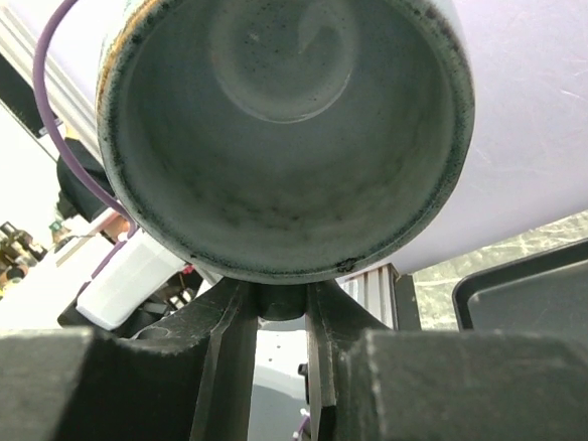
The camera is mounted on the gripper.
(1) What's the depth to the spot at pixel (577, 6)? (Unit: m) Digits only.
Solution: 0.482
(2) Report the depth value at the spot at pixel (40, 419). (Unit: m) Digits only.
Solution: 0.031
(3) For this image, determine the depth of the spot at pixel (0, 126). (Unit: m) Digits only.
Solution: 2.543
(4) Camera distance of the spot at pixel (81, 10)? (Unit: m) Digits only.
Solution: 0.578
